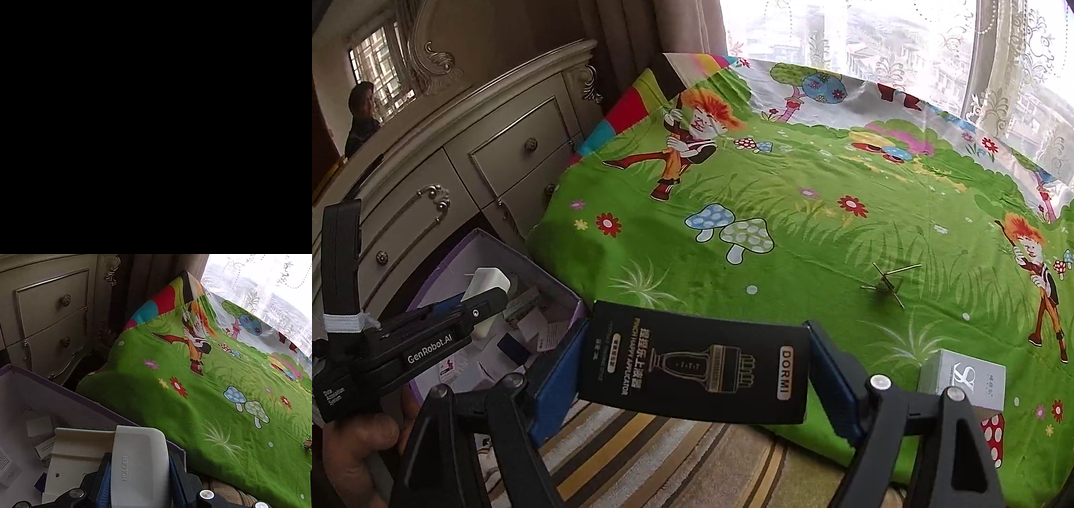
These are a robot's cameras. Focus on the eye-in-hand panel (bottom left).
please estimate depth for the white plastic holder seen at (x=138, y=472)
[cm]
9.3 cm
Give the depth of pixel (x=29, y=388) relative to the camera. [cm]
25.1 cm
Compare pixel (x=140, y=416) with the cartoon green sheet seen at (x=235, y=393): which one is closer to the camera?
Pixel (x=140, y=416)
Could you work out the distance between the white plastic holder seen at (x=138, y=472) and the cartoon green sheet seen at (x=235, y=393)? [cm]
27.7 cm
